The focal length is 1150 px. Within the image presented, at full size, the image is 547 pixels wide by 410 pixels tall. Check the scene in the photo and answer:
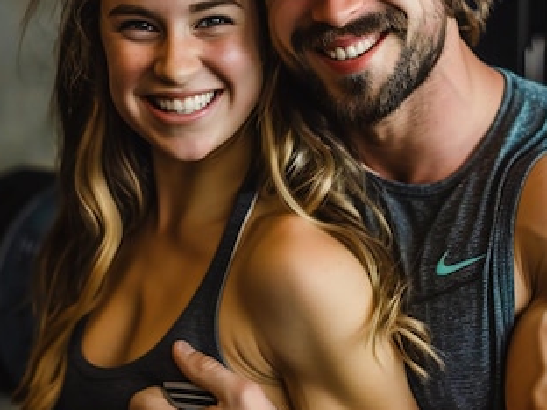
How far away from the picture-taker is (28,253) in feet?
8.23

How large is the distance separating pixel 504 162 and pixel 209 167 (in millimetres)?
369

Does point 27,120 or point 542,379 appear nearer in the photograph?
point 542,379

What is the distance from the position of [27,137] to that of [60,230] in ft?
3.95

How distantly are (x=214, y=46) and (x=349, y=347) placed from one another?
0.37m

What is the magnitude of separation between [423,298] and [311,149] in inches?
8.6

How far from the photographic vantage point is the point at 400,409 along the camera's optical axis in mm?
1261

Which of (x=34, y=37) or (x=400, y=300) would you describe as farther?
(x=34, y=37)

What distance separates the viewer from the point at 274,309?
4.07 feet

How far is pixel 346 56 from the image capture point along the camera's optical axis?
122 centimetres

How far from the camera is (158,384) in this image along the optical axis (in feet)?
4.43

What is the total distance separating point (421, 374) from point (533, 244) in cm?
19

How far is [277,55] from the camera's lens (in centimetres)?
132

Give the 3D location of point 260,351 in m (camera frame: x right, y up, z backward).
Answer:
(-0.01, -0.17, -1.31)

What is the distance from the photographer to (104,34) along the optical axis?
1.38 meters

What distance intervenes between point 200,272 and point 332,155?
0.21 meters

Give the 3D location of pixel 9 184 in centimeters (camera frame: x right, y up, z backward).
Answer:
(-58, 5, -256)

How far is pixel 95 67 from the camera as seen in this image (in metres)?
1.46

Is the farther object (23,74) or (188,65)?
(23,74)

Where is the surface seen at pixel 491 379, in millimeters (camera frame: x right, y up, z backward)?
(238, -190, -1257)

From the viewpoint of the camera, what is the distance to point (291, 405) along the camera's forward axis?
1.33m
